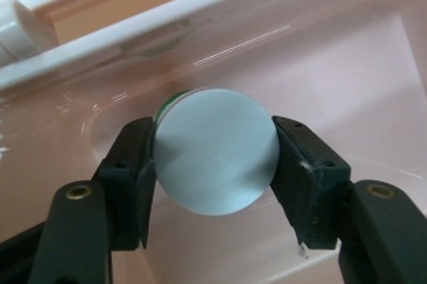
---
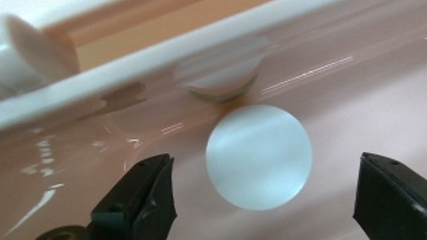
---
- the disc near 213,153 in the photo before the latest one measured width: 3.6 centimetres
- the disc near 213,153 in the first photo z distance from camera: 8.4 centimetres
